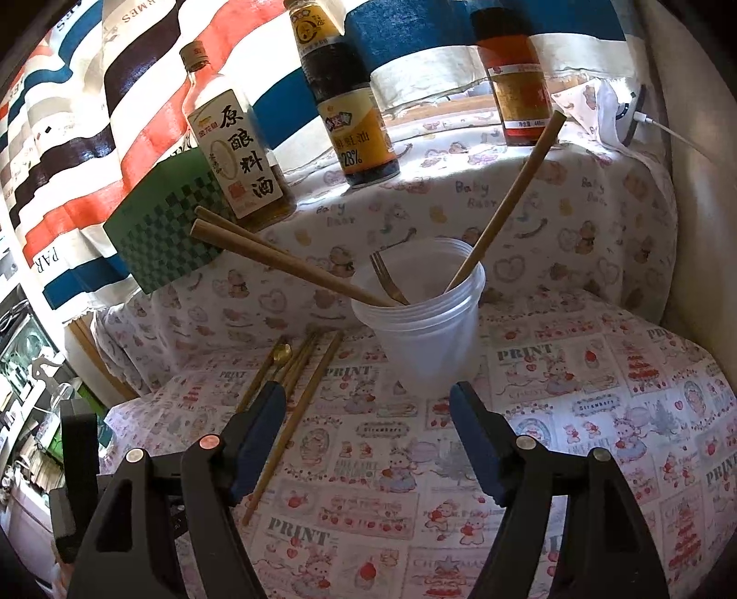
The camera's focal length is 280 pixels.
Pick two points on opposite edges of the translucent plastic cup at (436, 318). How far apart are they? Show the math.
Real span ≈ 12.7 cm
Endpoints: (392, 247), (473, 377)
Apparent span = √((473 − 392)² + (377 − 247)²) = 153 px
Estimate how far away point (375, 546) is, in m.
0.14
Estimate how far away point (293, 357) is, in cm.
33.0
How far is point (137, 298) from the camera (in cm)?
37.3
